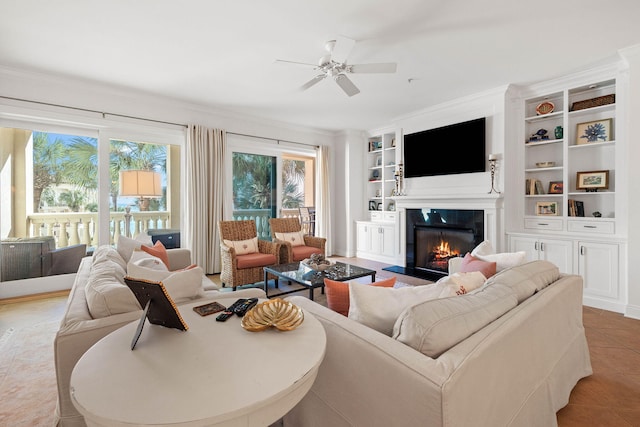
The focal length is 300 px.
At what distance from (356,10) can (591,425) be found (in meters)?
3.03

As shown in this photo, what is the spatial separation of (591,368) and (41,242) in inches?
222

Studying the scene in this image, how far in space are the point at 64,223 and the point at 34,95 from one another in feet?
5.14

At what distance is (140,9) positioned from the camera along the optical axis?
7.69 feet

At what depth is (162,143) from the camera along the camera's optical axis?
15.1 ft

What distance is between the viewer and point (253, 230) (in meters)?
4.52

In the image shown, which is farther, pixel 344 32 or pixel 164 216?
pixel 164 216

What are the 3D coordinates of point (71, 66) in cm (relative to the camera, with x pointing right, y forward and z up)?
(-272, 334, 161)

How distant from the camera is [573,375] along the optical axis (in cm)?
182

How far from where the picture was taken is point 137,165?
175 inches

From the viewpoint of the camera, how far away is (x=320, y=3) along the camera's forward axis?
7.49ft

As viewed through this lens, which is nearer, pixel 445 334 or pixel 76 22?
pixel 445 334

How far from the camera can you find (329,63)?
291 cm

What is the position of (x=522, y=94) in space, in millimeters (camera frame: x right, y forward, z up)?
(2688, 4047, 1579)

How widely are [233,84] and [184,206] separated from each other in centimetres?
202

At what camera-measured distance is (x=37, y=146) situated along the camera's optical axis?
382 cm

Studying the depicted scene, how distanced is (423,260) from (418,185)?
1.25m

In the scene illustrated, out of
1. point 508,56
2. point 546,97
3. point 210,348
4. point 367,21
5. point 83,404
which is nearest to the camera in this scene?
point 83,404

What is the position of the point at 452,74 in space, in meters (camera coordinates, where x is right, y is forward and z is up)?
(1.55, 3.58, 1.63)

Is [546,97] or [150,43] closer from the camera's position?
[150,43]

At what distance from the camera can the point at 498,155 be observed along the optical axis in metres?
4.05

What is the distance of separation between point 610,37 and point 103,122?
5651mm

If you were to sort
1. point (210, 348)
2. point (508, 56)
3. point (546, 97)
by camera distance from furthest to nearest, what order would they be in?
point (546, 97)
point (508, 56)
point (210, 348)
